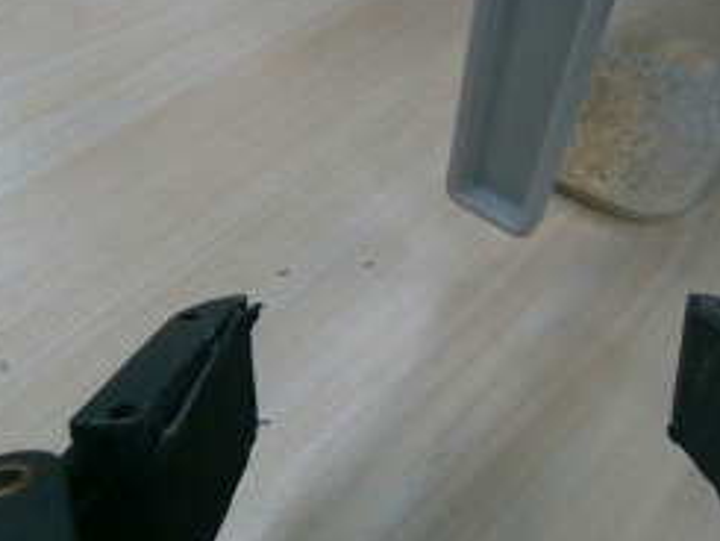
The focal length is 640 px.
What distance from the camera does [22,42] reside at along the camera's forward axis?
217 millimetres

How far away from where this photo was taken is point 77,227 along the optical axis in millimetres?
169

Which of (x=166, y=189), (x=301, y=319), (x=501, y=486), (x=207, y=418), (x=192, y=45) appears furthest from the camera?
(x=192, y=45)

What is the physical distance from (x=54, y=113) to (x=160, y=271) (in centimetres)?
7.1

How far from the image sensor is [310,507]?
12.5 cm

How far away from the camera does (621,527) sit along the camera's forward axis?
0.119 metres

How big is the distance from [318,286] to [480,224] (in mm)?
45

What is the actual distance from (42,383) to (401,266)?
84mm

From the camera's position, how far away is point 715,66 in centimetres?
12.4

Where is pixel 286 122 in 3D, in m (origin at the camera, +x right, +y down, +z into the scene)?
(-0.021, -0.043, 0.191)

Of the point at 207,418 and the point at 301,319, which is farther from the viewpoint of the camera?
the point at 301,319

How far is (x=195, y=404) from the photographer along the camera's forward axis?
74 mm

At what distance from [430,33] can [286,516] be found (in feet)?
0.532

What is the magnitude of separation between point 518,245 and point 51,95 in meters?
0.146

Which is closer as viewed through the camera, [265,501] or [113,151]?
[265,501]

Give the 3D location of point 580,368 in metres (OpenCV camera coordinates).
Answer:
(0.050, 0.022, 0.140)

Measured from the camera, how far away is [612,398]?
0.135 meters

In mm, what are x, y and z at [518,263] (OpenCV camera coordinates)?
(40, -2, 158)

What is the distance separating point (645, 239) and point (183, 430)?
0.133m

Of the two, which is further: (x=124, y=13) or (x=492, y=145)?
(x=124, y=13)

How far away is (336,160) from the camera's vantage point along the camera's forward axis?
181mm

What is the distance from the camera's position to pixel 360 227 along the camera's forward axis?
16.7 cm

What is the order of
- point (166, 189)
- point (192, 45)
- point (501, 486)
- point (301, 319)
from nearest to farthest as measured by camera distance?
point (501, 486) → point (301, 319) → point (166, 189) → point (192, 45)
